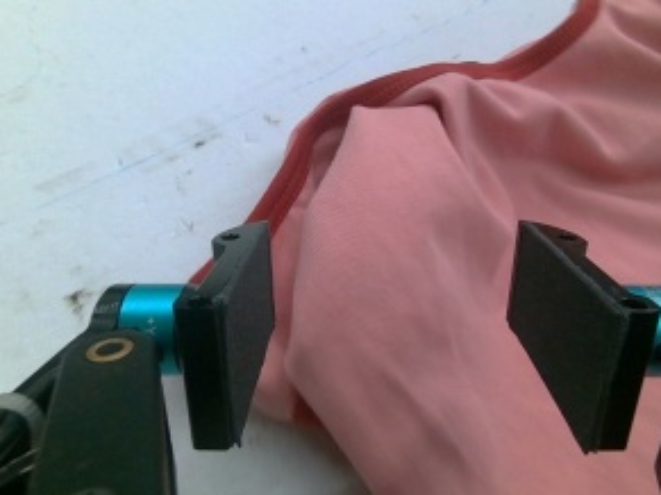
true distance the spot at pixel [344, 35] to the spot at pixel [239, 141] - 9.9 centimetres
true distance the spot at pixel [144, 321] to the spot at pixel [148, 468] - 3.4 centimetres
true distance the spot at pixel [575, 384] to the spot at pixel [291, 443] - 7.6 centimetres
